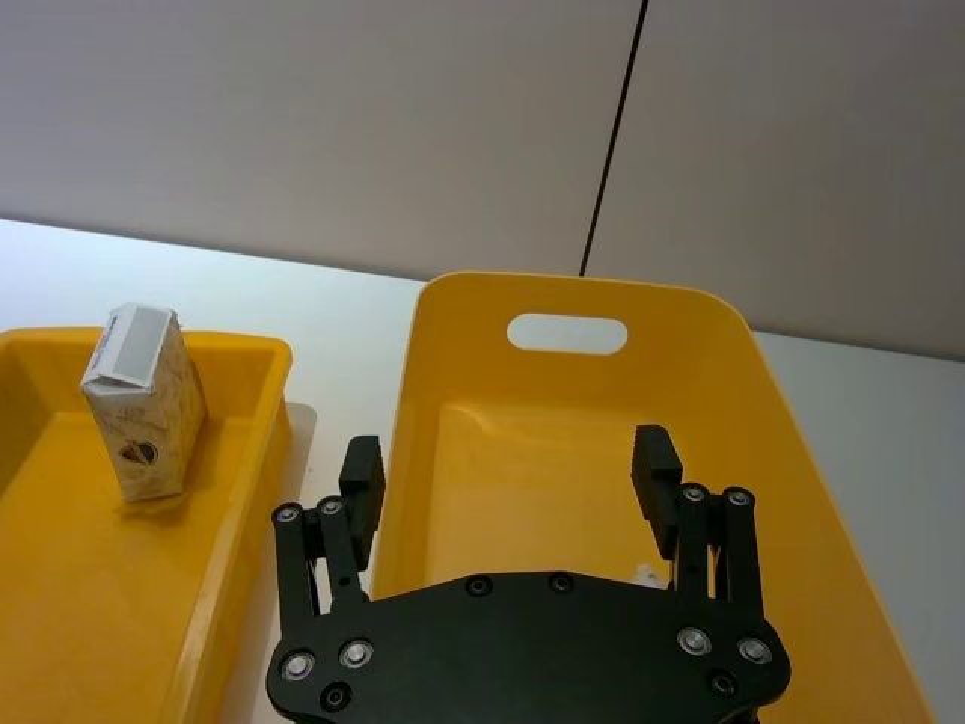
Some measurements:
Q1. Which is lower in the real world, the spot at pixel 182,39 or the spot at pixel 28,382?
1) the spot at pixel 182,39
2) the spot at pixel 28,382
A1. 2

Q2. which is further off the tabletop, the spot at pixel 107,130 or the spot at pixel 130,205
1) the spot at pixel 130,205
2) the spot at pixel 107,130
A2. 2

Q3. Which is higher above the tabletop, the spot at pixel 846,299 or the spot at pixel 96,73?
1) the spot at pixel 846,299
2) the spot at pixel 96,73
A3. 2

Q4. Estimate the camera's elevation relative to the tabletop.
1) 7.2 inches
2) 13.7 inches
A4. 2

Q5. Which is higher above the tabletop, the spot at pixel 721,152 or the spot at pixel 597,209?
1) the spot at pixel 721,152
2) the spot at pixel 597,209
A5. 1

